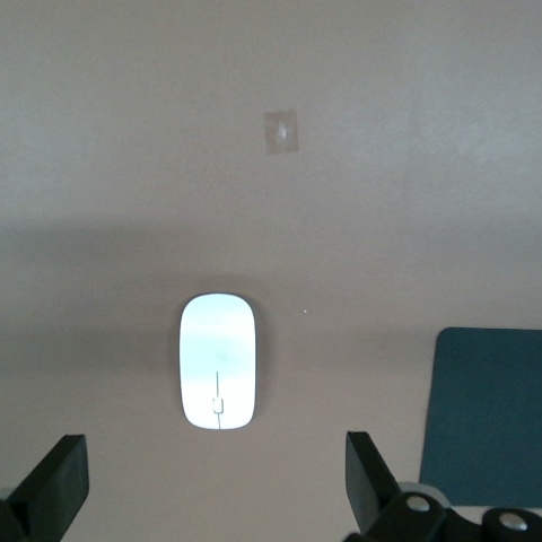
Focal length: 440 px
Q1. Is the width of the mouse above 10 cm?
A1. Nope.

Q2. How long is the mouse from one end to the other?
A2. 11.1 cm.

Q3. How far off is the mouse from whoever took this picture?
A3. 33.8 cm.

